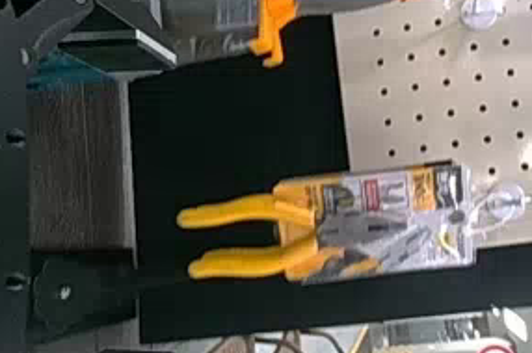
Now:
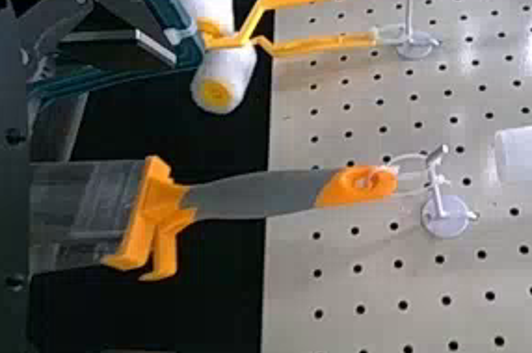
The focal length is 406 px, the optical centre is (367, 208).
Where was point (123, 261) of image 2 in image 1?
[260, 45]
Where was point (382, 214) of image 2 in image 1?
[428, 12]
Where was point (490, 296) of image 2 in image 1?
[510, 72]
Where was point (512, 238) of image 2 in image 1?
[530, 28]
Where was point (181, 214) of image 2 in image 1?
[289, 9]
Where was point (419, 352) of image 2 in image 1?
[459, 113]
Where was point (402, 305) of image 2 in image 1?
[446, 82]
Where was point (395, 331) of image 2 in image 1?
[441, 101]
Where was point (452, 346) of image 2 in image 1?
[482, 108]
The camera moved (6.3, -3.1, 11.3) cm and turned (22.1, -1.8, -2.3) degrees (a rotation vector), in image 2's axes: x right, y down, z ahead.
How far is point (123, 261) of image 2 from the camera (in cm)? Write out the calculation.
Same point in image 1: (260, 45)
Lens distortion: small
Corrected for the turn = (260, 45) rotated by (-22.1, 1.8, 2.3) degrees = (284, 207)
Disparity in x = 284 - 123 = 161 px
Pixels from centre = 284 - 367 = -83 px
Depth = (focal length × move right - pixels from centre × move ahead) / disparity = (406 × 6.3 - (-83) × 11.3) / 161 = (2557.8 - (-937.9)) / 161 = 3495.7 / 161 = 21.7 cm
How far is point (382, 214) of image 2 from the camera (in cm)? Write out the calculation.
Same point in image 1: (428, 12)
Lens distortion: small
Corrected for the turn = (428, 12) rotated by (-22.1, 1.8, 2.3) degrees = (439, 184)
Disparity in x = 439 - 382 = 57 px
Pixels from centre = 439 - 367 = 72 px
Depth = (focal length × move right - pixels from centre × move ahead) / disparity = (406 × 6.3 - 72 × 11.3) / 57 = (2557.8 - 813.6) / 57 = 1744.2 / 57 = 30.6 cm
